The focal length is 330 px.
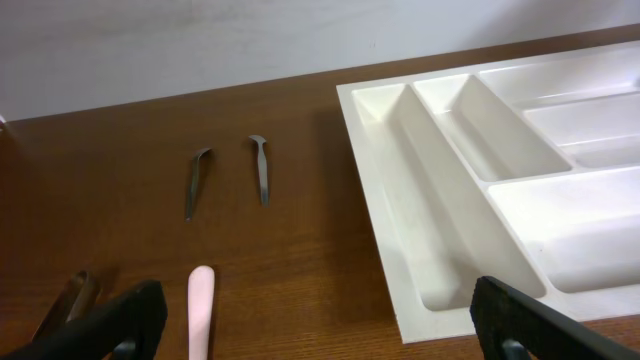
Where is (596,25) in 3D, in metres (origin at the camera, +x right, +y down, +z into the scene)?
(0.497, -0.281, 0.581)

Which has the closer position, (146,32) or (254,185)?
(254,185)

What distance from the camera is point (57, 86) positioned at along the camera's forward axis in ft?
1.829

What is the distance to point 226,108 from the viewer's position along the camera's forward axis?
1.716 ft

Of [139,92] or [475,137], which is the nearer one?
[475,137]

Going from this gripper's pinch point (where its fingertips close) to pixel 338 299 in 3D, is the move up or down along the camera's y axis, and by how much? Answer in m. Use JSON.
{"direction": "down", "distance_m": 0.059}

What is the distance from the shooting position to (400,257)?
0.685 ft

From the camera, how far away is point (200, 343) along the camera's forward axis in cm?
23.3

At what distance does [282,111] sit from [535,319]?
457 millimetres

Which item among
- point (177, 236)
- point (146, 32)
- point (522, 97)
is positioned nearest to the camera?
point (177, 236)

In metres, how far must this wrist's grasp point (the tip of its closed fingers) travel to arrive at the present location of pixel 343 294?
0.171

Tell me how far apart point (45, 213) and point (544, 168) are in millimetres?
532

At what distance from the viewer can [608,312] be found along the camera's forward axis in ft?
0.565

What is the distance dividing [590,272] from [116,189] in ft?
1.578

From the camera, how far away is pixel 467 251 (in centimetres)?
27.0

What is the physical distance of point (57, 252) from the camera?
32.7cm

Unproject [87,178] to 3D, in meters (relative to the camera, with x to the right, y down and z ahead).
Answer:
(-0.306, -0.003, 0.421)

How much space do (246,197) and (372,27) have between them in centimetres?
38.4

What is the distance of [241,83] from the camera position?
0.589 metres

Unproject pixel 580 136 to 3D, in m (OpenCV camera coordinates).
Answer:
(0.284, -0.049, 0.352)

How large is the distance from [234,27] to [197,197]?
12.50 inches

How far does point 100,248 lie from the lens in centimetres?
32.4

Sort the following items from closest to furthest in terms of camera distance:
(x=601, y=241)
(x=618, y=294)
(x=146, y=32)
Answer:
(x=618, y=294) < (x=601, y=241) < (x=146, y=32)

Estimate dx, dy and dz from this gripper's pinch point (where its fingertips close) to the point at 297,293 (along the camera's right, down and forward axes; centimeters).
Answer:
(-1.8, 5.7, 16.6)

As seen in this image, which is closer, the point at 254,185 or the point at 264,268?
the point at 264,268

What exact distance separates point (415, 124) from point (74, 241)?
397 mm

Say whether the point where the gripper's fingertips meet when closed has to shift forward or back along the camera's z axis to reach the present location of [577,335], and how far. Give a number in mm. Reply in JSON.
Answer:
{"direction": "back", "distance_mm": 35}
